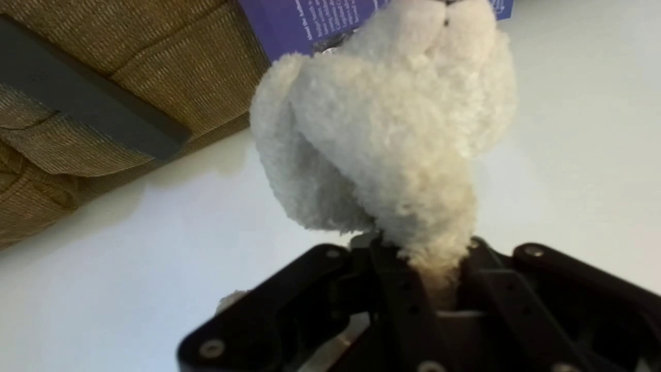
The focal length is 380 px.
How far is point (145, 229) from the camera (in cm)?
49.3
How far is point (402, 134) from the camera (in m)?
0.10
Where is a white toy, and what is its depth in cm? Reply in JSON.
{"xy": [377, 115], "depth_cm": 10.5}
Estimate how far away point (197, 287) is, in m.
0.45
